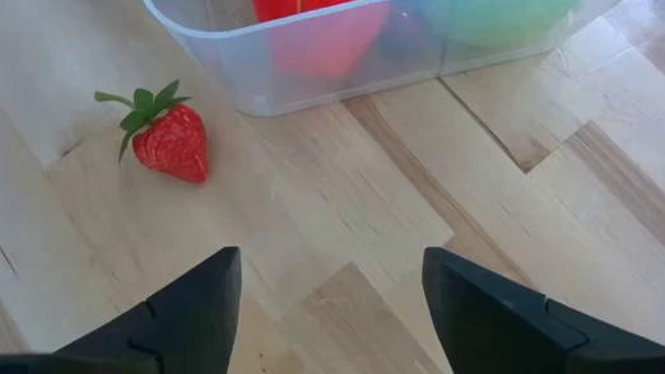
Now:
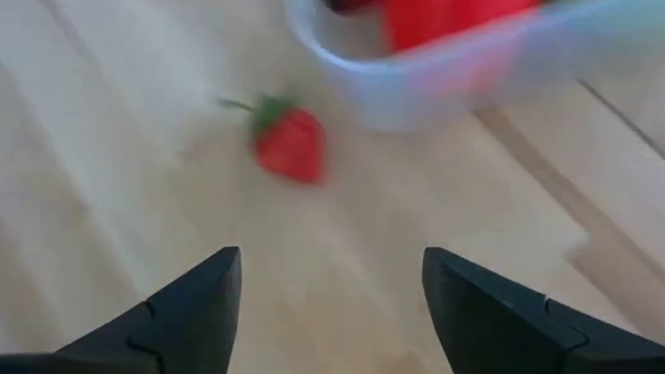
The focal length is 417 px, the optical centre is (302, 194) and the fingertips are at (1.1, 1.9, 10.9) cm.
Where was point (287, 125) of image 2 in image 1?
[168, 121]
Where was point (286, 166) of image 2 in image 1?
[170, 164]
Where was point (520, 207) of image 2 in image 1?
[394, 205]
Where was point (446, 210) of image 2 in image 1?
[328, 207]
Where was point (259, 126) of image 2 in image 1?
[141, 122]
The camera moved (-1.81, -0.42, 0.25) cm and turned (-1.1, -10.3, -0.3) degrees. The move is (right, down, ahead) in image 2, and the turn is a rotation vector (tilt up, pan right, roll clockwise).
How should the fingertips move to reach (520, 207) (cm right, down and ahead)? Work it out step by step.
Same point in image 1: (394, 205)
Lens distortion: small
Without the rotation = (394, 205) rotated by (1.1, 10.3, 0.3) degrees = (477, 198)
Disparity in x = 477 - 520 = -43 px
Pixels from centre = 477 - 302 = 175 px
Depth = (focal length × move right - pixels from centre × move ahead) / disparity = (417 × (-1.81) - 175 × 0.25) / (-43) = (-754.77 - 43.75) / (-43) = -798.52 / (-43) = 18.6 cm
Right of the camera = (x - centre x) × depth / focal length = (520 - 302) × 18.6 / 417 = 9.7 cm
Down from the camera = (y - centre y) × depth / focal length = (207 - 194) × 18.6 / 417 = 0.6 cm
Offset = (right, down, depth) - fingertips = (9.7, 0.6, 18.6) - (1.1, 1.9, 10.9) = (8.6, -1.3, 7.7) cm
Would the fingertips close on that exact spot? no
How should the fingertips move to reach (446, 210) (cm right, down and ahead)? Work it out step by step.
Same point in image 1: (328, 207)
Lens distortion: small
Without the rotation = (328, 207) rotated by (1.1, 10.3, 0.3) degrees = (405, 200)
Disparity in x = 405 - 446 = -41 px
Pixels from centre = 405 - 302 = 103 px
Depth = (focal length × move right - pixels from centre × move ahead) / disparity = (417 × (-1.81) - 103 × 0.25) / (-41) = (-754.77 - 25.75) / (-41) = -780.52 / (-41) = 19.0 cm
Right of the camera = (x - centre x) × depth / focal length = (446 - 302) × 19.0 / 417 = 6.6 cm
Down from the camera = (y - centre y) × depth / focal length = (210 - 194) × 19.0 / 417 = 0.7 cm
Offset = (right, down, depth) - fingertips = (6.6, 0.7, 19.0) - (1.1, 1.9, 10.9) = (5.5, -1.2, 8.1) cm
Would the fingertips close on that exact spot? no
